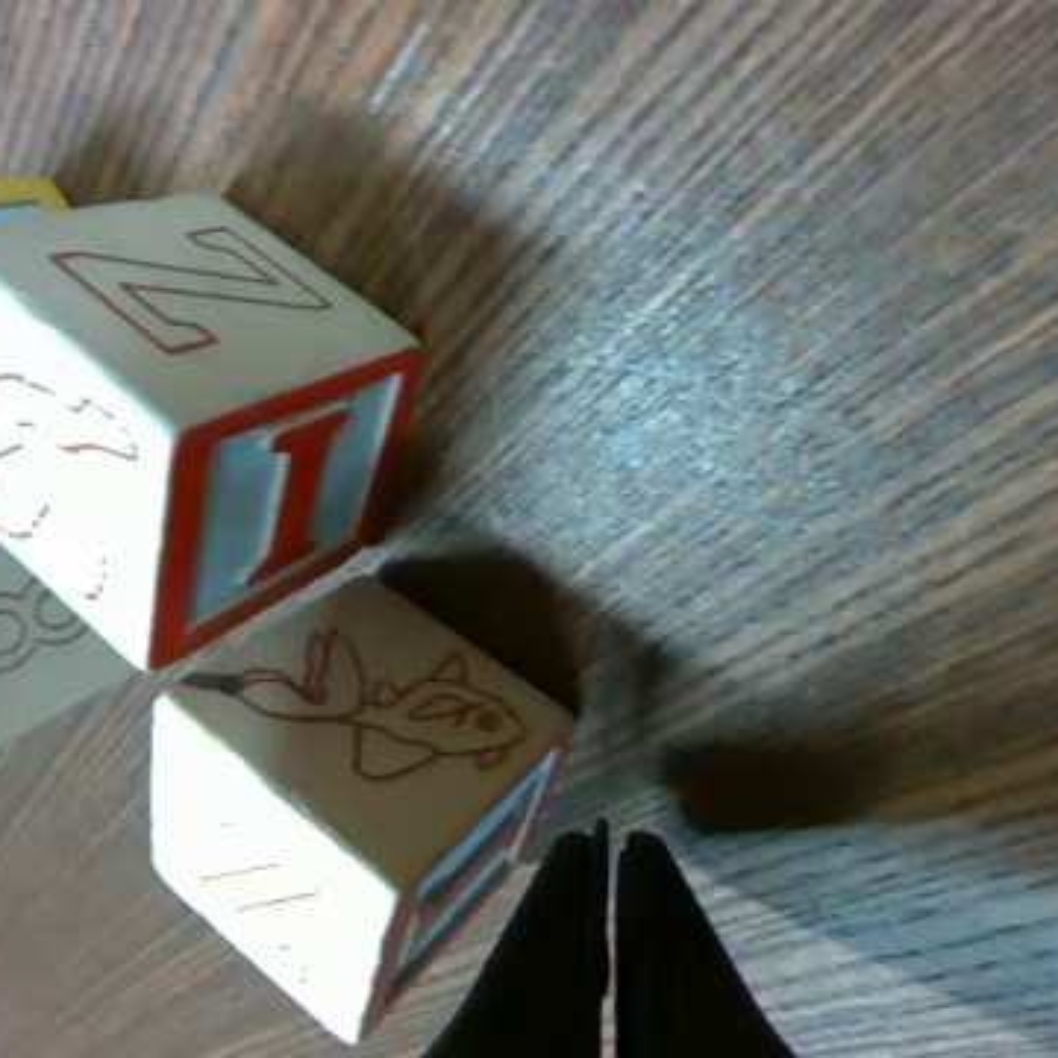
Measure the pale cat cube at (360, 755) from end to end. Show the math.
Actual size ≈ 3.7 cm
Edge pixels: (212, 924), (463, 639)
Size in pixels = √((463 - 212)² + (924 - 639)²) = 380 px
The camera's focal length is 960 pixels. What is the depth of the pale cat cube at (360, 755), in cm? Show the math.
Distance = focal length · actual size / size in pixels = 960 · 3.7 / 380 = 9.3 cm
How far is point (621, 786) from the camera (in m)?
0.104
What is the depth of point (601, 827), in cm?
10.4
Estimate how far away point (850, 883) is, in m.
0.093
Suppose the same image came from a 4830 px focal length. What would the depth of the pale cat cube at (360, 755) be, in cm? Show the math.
Distance = focal length · actual size / size in pixels = 4830 · 3.7 / 380 = 47.0 cm
